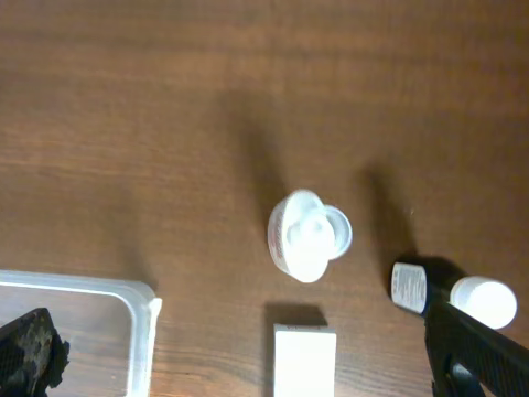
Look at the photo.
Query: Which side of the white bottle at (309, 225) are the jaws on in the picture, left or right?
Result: left
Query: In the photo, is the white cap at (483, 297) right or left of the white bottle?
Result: right
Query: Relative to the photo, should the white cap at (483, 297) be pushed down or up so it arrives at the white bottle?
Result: up
